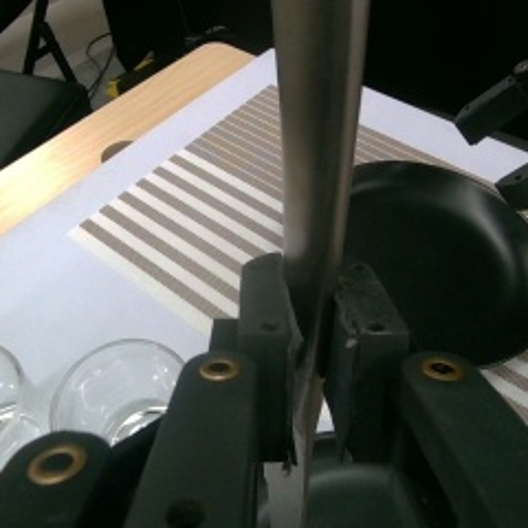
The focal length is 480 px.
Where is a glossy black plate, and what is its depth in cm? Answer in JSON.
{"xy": [454, 249], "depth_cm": 40.8}
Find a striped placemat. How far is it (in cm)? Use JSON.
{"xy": [177, 234], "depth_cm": 42.2}
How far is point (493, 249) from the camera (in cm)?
40.4
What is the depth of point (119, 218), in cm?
43.2
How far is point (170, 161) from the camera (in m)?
0.479
